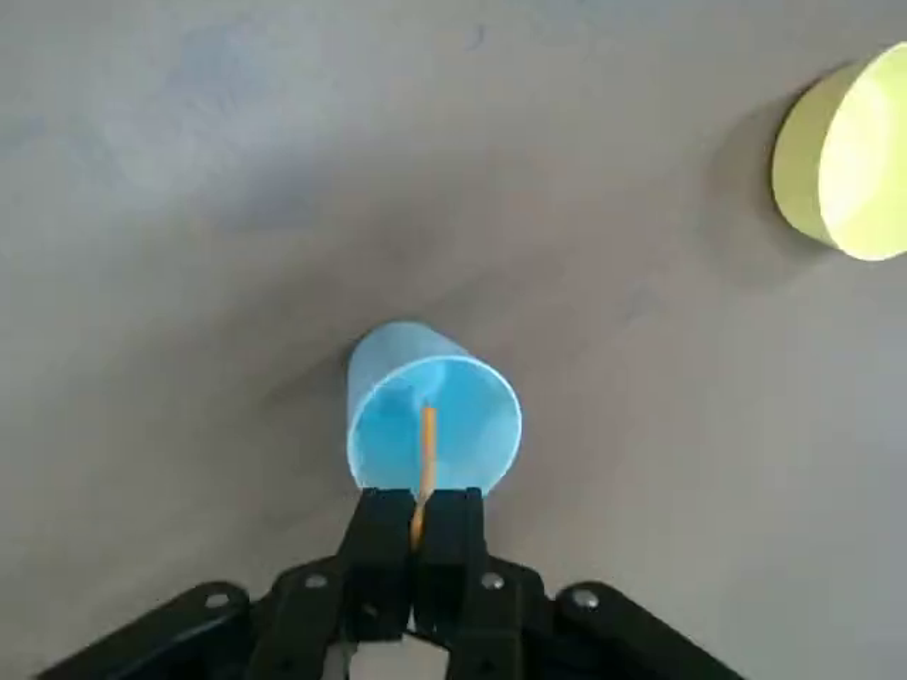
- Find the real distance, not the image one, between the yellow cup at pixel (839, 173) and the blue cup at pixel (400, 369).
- roughly 32.4 centimeters
